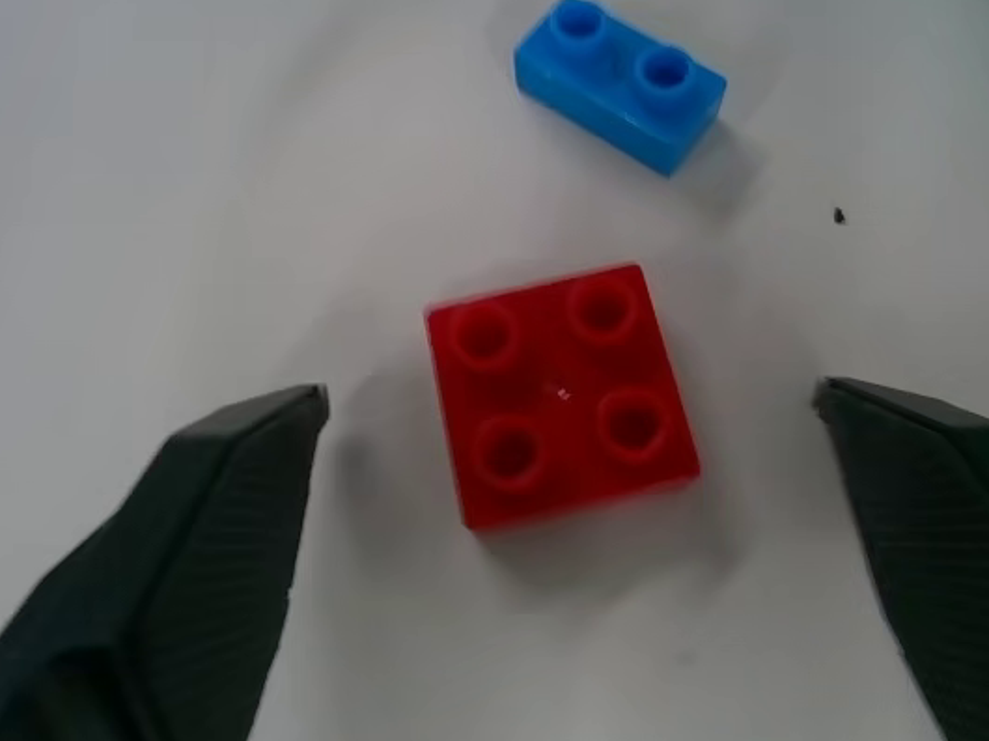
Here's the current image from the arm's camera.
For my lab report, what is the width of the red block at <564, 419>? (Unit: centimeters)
3.2 centimeters
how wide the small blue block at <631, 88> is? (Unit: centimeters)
1.9 centimeters
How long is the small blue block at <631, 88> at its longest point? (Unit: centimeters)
3.6 centimeters
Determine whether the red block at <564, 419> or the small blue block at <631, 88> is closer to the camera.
The red block
